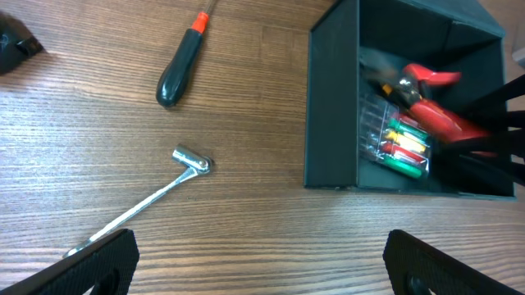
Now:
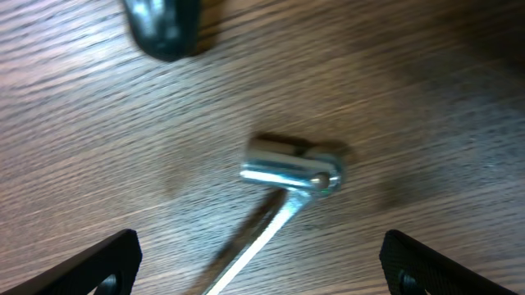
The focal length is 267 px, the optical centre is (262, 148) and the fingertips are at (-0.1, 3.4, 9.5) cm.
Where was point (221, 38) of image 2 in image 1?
[182, 109]
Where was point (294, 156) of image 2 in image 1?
[194, 154]
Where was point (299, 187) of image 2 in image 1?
[193, 165]
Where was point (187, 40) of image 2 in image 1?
[173, 101]
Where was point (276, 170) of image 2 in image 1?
[186, 156]
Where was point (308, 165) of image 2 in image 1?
[199, 158]
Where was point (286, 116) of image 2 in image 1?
[195, 143]
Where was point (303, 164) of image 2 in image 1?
[197, 157]
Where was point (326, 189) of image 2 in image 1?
[204, 168]
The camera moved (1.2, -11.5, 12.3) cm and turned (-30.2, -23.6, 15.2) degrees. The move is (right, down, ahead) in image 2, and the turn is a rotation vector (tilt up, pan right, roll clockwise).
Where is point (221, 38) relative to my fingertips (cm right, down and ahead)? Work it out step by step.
In image 1: (182, 109)
Lens distortion: small
Without the rotation = (182, 109) rotated by (30.2, 23.6, -15.2) degrees = (260, -44)
Disparity in y = -44 − 38 = -82 px
Pixels from centre = -44 − 148 = -192 px
Depth = (focal length × move down − pixels from centre × move ahead) ÷ disparity = (267 × (-11.5) − (-192) × 12.3) ÷ (-82) = (-3070.5 − (-2361.6)) ÷ (-82) = -708.9 ÷ (-82) = 8.6 cm
Right of the camera = (x − centre x) × depth ÷ focal length = (221 − 262) × 8.6 ÷ 267 = -1.3 cm
Down from the camera = (y − centre y) × depth ÷ focal length = (38 − 148) × 8.6 ÷ 267 = -3.5 cm
From the fingertips = (right, down, depth) − fingertips = (-1.3, -3.5, 8.6) − (-0.1, 3.4, 9.5) = (-1.2, -6.9, -0.9) cm
Would the fingertips close on that exact spot? no
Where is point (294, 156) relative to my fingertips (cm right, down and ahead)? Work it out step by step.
In image 1: (194, 154)
Lens distortion: small
Without the rotation = (194, 154) rotated by (30.2, 23.6, -15.2) degrees = (289, 7)
Disparity in y = 7 − 156 = -149 px
Pixels from centre = 7 − 148 = -141 px
Depth = (focal length × move down − pixels from centre × move ahead) ÷ disparity = (267 × (-11.5) − (-141) × 12.3) ÷ (-149) = (-3070.5 − (-1734.3)) ÷ (-149) = -1336.2 ÷ (-149) = 9.0 cm
Right of the camera = (x − centre x) × depth ÷ focal length = (294 − 262) × 9.0 ÷ 267 = 1.1 cm
Down from the camera = (y − centre y) × depth ÷ focal length = (156 − 148) × 9.0 ÷ 267 = 0.3 cm
From the fingertips = (right, down, depth) − fingertips = (1.1, 0.3, 9.0) − (-0.1, 3.4, 9.5) = (1.2, -3.1, -0.5) cm
Would the fingertips close on that exact spot? no
